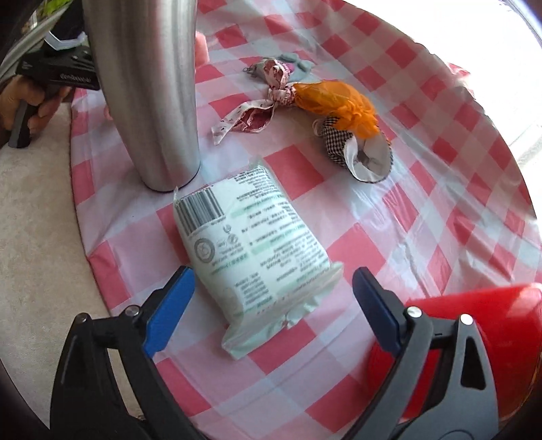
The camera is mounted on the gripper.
Could you estimate how much farther the surface at (425,191) is from the camera than the surface at (182,129)? I need it in m. A rough figure will do. 0.14 meters.
What's the length of the vector from the surface at (412,233) to the surface at (194,369)? I need it in m. A rough figure will do. 0.28 meters.
The surface at (354,251): more than 0.1 meters from the lens or not? Return a boolean. True
Please report the distance between the lens and the surface at (194,369). I need it in m. A rough figure will do. 0.12 meters.
Can you tell how far the surface at (97,173) is from the camera? I need it in m. A rough figure will do. 0.16 meters.
Of the surface at (412,233) and the surface at (267,253), which sits deeper in the scene? The surface at (412,233).
